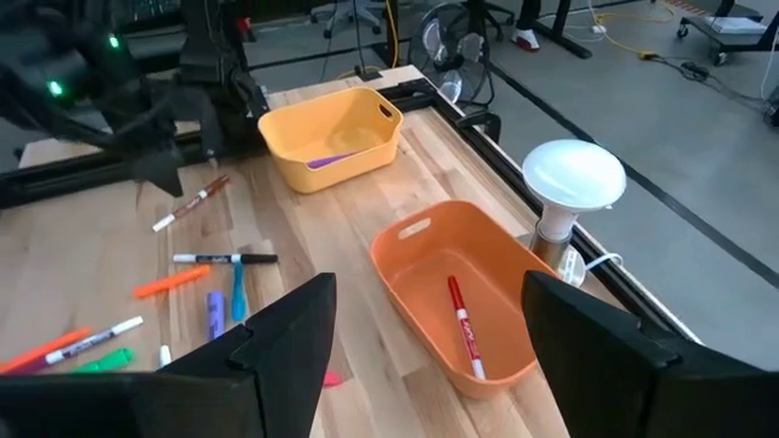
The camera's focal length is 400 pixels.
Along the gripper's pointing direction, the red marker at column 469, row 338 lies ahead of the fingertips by 25.6 cm.
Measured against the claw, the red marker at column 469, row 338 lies right.
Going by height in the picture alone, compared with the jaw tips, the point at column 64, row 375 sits lower.
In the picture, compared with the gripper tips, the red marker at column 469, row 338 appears lower.
